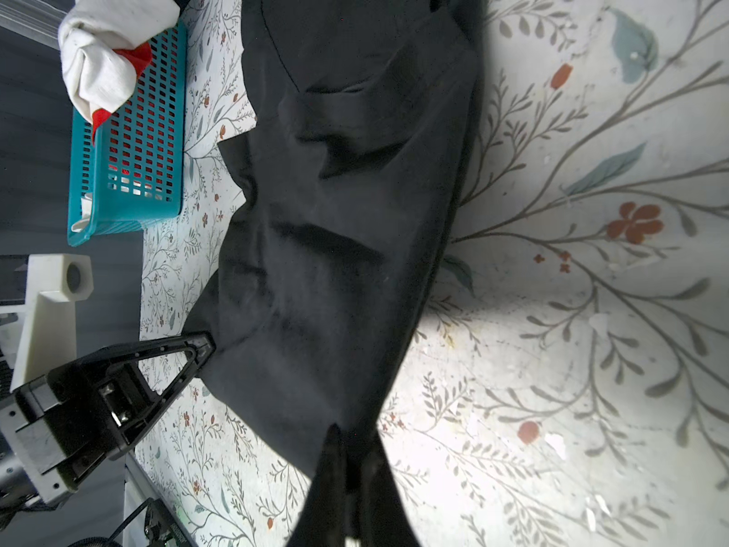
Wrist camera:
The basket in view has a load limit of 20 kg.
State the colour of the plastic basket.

The plastic basket is teal.

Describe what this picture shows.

A gripper is at a dark piece of clothing on a floral-patterned surface, with another robot gripper on the left and a basket holding cloth nearby.

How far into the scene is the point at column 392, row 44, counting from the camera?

About 0.181 m.

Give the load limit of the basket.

20 kg

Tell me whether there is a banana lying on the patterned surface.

No, there isn't.

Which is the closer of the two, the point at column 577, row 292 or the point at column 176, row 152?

The point at column 577, row 292.

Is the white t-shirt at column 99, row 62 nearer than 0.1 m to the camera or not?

No.

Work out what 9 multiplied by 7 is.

Nine multiplied by seven is 63.

